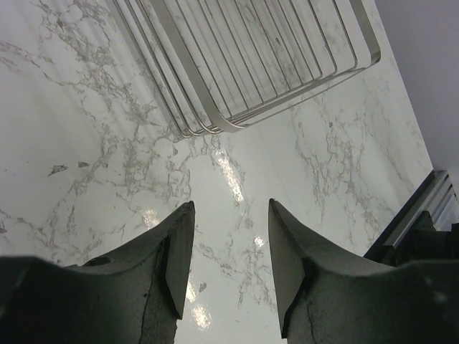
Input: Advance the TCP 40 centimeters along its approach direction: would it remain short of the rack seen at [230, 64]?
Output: Nope.
